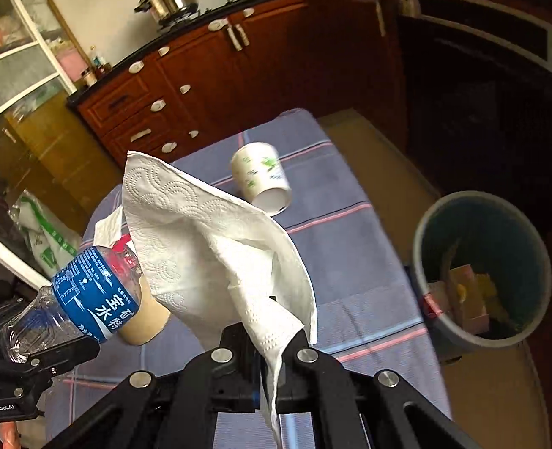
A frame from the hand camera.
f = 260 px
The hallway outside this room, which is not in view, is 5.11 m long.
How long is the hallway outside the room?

5.11 m

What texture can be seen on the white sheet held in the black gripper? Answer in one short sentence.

It has a raised, embossed pattern.

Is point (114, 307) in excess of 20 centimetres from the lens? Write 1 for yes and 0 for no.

0

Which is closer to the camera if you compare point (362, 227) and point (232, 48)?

point (362, 227)

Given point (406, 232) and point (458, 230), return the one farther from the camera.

point (406, 232)

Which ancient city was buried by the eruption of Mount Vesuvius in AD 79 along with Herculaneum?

Pompeii

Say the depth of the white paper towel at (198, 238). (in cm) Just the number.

11.7

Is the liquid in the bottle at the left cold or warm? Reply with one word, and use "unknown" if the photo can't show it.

Unknown

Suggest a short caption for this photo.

Robot gripper holding a paper towel

